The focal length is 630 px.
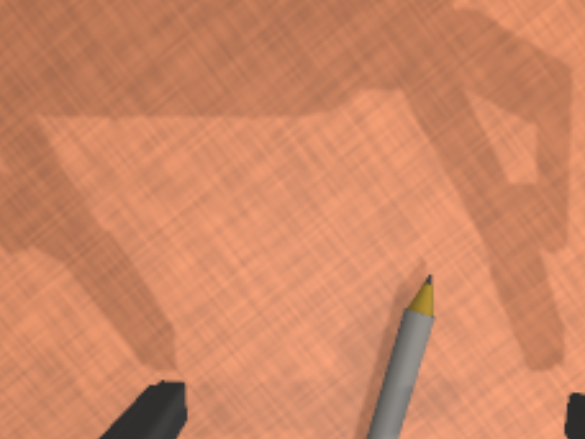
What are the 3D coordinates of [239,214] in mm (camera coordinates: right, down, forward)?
(-15, -1, 190)

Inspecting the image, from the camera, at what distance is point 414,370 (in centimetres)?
17.8

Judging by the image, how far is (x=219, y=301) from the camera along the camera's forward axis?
19.0cm

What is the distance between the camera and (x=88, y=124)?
0.193m

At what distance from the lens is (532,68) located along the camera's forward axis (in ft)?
0.614

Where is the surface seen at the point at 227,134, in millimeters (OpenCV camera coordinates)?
(-19, -24, 191)

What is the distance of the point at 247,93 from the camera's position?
0.627 ft

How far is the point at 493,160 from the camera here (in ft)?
0.613

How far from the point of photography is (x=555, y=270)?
0.606ft

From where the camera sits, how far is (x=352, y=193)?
189mm

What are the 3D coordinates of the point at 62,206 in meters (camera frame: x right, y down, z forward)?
(-0.068, -0.003, 0.193)

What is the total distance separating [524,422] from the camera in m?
0.184
